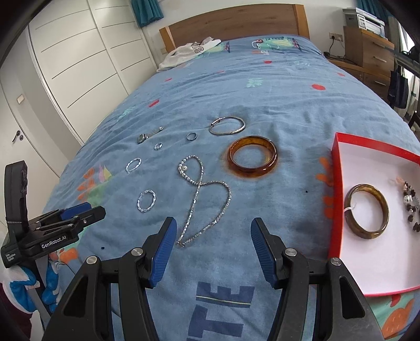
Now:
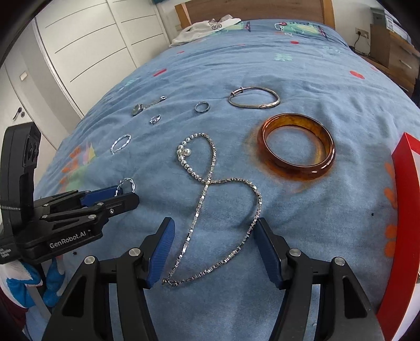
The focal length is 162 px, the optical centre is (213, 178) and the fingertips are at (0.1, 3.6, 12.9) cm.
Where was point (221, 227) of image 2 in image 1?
[208, 208]
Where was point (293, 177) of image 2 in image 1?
[250, 176]
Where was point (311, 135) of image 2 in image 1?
[263, 148]
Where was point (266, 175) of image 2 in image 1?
[232, 176]
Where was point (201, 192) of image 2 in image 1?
[196, 191]
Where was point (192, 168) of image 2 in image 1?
[189, 177]
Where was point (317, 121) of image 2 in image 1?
[266, 139]
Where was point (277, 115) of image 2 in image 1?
[239, 139]
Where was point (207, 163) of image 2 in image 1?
[198, 173]
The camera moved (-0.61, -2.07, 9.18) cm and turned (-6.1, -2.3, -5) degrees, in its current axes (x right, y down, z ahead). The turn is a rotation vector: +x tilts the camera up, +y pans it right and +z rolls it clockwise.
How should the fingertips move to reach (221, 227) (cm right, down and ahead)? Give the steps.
In image 1: (208, 208)
Lens distortion: small
Without the rotation = (208, 208) rotated by (6.1, 2.3, 5) degrees = (213, 190)
Parallax in y = 190 - 227 = -37 px
Pixels from centre = 190 - 178 = 12 px
Depth = (focal length * move down - pixels from centre * move ahead) / parallax = (162 * (-2.07) - 12 * 9.18) / (-37) = (-335.34 - 110.16) / (-37) = -445.5 / (-37) = 12.0 cm
Right of the camera = (x - centre x) * depth / focal length = (221 - 213) * 12.0 / 162 = 0.6 cm
Down from the camera = (y - centre y) * depth / focal length = (227 - 178) * 12.0 / 162 = 3.6 cm
Offset = (right, down, depth) - fingertips = (0.6, 3.6, 12.0) - (0.1, 3.6, 12.9) = (0.5, 0.0, -0.9) cm
Would closing now pinch that exact spot? yes
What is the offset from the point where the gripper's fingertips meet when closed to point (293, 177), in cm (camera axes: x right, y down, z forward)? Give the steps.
In image 1: (250, 176)
Lens distortion: too large to triangulate
Estimated depth: about 11.5 cm
Right of the camera: about 6.2 cm
Down from the camera: about -0.1 cm
Offset = (right, down, depth) - fingertips = (6.2, -0.1, 11.5) - (0.1, 3.6, 12.9) = (6.1, -3.7, -1.4) cm
Would closing now pinch that exact spot? no
